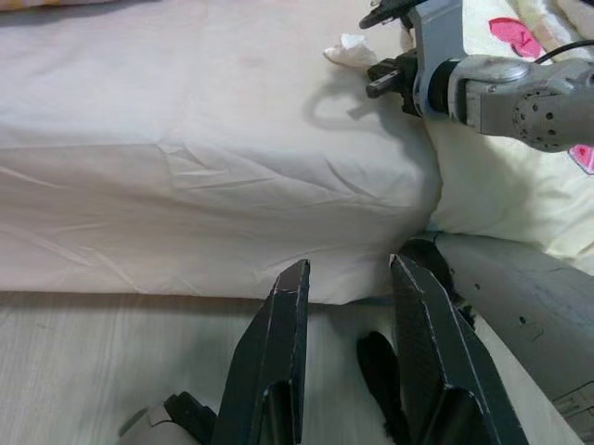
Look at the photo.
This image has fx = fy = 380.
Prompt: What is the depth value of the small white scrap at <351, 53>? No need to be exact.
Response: 40 centimeters

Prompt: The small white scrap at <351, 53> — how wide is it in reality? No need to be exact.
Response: 5 centimeters

